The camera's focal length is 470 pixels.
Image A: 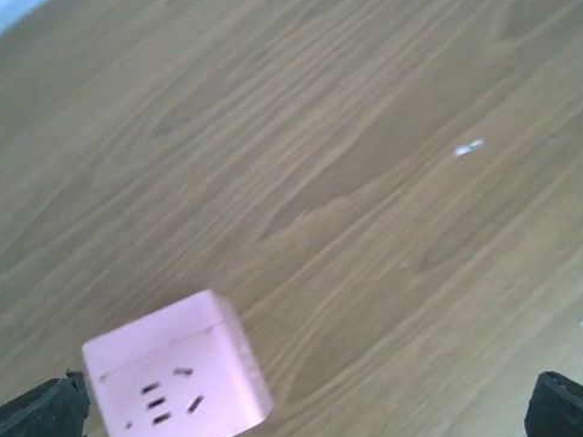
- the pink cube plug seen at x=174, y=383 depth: 187 millimeters.
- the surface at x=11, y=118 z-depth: 292 millimeters.
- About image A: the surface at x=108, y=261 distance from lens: 264 millimeters.
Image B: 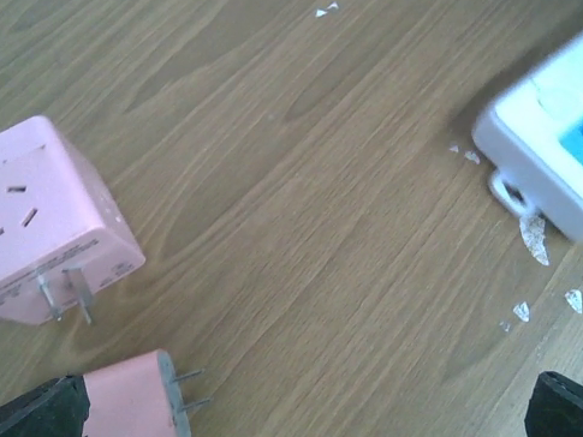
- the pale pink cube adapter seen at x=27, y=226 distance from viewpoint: 178 millimeters.
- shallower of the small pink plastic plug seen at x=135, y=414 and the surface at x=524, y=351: The small pink plastic plug seen at x=135, y=414.
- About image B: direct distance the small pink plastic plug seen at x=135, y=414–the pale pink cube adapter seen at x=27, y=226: 84 millimeters.
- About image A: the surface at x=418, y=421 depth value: 233 millimeters.
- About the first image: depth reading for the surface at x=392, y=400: 237 millimeters.
